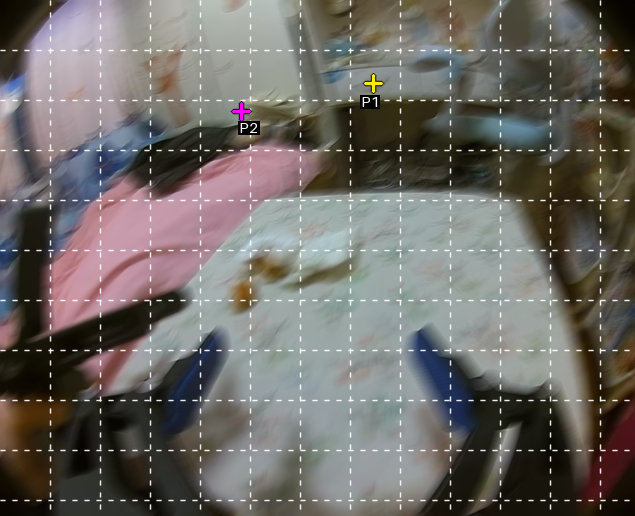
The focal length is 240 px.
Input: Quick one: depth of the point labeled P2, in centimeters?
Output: 112.4
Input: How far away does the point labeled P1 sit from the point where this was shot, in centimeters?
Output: 90.2
